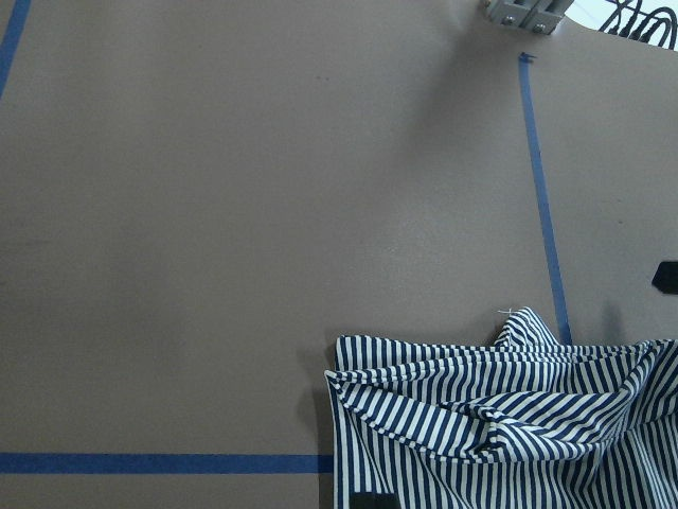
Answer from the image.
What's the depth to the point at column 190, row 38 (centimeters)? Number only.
36.6
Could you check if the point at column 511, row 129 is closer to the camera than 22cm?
No.
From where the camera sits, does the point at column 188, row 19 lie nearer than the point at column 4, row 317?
No.
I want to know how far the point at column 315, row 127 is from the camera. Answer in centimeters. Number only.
36.7
